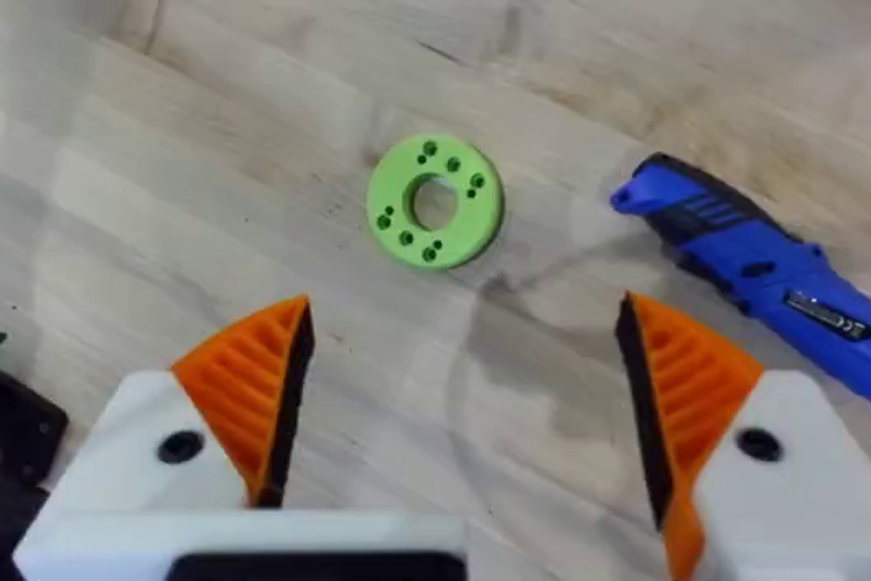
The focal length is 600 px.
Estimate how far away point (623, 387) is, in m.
0.394
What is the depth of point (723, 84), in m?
0.371
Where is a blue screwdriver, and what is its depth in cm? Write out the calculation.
Location: (777, 282)
Edges: (771, 330), (824, 256)
Apparent size = √((824 - 771)² + (330 - 256)²) = 91 px
Real size ≈ 4.9 cm
Depth = focal length · real size / apparent size = 600 · 4.9 / 91 = 32.3 cm
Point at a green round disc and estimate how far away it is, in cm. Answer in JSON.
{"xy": [435, 201], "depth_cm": 41.3}
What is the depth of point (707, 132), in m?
0.375
